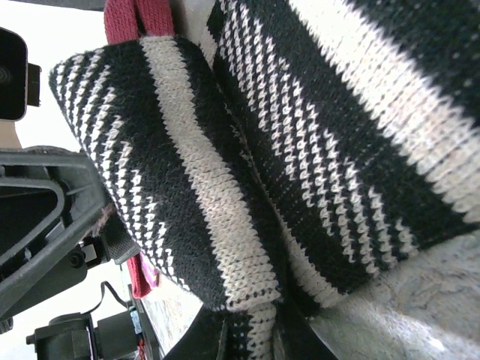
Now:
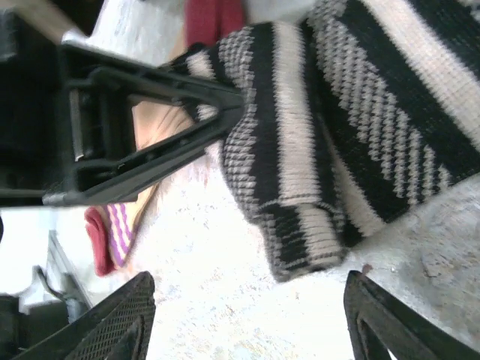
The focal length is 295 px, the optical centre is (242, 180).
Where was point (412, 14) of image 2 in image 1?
out of view
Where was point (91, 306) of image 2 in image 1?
[148, 317]
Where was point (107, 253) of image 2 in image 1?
[141, 276]
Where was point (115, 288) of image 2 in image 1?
[157, 305]
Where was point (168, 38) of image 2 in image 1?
hidden
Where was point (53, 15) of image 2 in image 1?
out of view
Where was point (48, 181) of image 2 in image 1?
moved
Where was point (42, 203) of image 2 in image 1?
moved
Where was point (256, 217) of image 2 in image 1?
moved
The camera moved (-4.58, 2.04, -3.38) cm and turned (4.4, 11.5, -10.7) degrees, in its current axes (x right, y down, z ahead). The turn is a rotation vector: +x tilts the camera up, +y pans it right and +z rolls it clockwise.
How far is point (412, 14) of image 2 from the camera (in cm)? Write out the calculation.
In image 1: out of view, so can't triangulate
Depth ~ 10.2 cm
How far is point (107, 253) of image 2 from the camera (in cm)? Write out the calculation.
In image 1: (141, 276)
Lens distortion: small
With the camera's turn undone = (141, 276) rotated by (-4.4, -11.5, 10.7) degrees = (44, 284)
Disparity in x = 44 - 107 = -63 px
Pixels from centre = 44 - 242 = -198 px
Depth = (focal length * move right - pixels from centre * move ahead) / disparity = (295 * (-4.58) - (-198) * (-3.38)) / (-63) = (-1351.1 - 669.24) / (-63) = -2020.34 / (-63) = 32.1 cm
